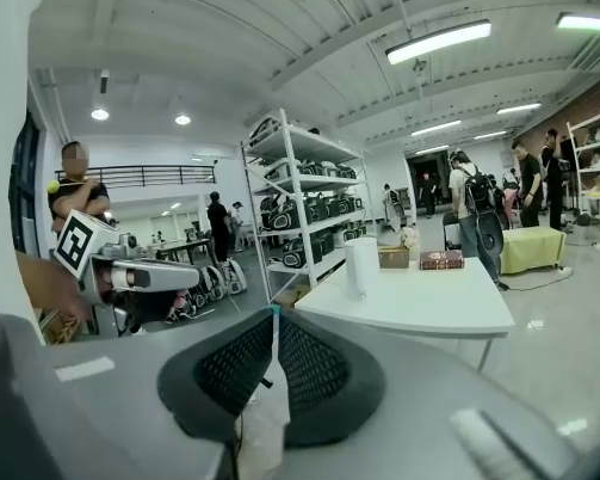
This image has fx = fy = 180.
Question: What's the depth of point (356,313) in this frame? Tell me briefly.
Answer: Roughly 0.67 m.

Question: I'm trying to figure out if point (419,108) or the kettle near (362,266) is closer to the camera. Which? Tell me briefly.
Answer: The kettle near (362,266) sits closer.

Question: which one is more distant point (210,313) or point (147,183)
Tell me briefly.
Answer: It's point (147,183).

